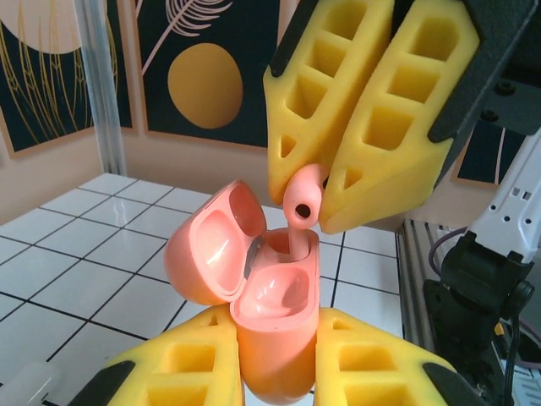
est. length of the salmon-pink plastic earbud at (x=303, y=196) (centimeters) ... 2.9
